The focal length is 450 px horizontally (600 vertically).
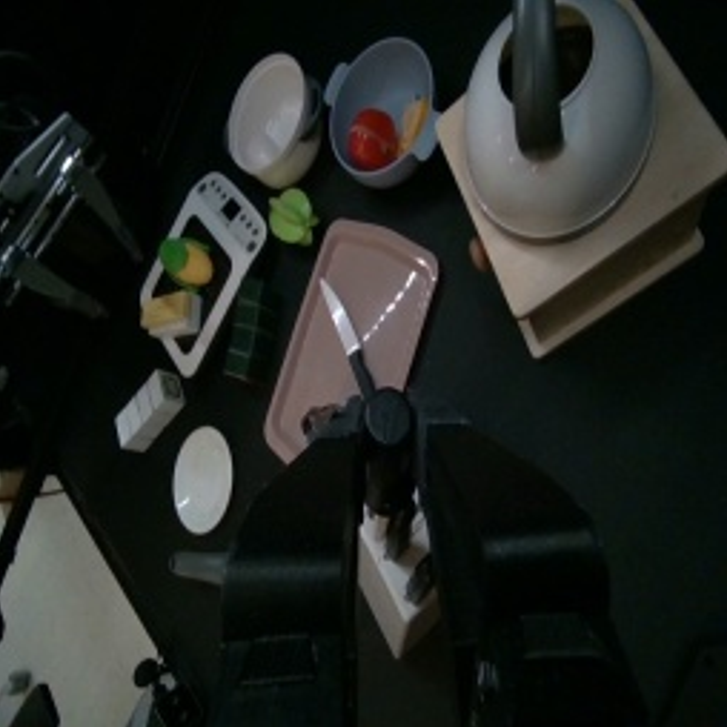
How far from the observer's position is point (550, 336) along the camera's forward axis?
0.395m

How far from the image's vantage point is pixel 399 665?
425mm

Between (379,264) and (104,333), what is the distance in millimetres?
503

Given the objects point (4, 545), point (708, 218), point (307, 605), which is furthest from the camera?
point (4, 545)

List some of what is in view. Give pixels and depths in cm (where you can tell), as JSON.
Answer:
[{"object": "kettle", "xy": [585, 113], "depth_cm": 25.4}, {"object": "sharpener", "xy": [147, 407], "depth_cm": 59.9}, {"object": "pale tan block", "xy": [396, 571]}]

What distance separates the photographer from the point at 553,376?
400mm

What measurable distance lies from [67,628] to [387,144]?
71.40 inches

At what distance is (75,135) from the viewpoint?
44.9 centimetres

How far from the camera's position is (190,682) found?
538mm

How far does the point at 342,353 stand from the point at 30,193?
330 mm

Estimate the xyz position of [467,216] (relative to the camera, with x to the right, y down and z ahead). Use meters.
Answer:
(0.108, -0.114, 0.464)

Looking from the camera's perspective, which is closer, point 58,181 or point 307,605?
point 307,605

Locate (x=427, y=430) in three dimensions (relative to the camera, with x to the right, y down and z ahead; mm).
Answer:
(16, 13, 112)

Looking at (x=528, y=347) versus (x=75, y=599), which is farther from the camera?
(x=75, y=599)

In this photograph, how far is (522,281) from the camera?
319 mm

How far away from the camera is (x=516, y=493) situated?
85mm

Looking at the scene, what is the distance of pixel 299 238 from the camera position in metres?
0.530

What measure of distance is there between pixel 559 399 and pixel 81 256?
682mm
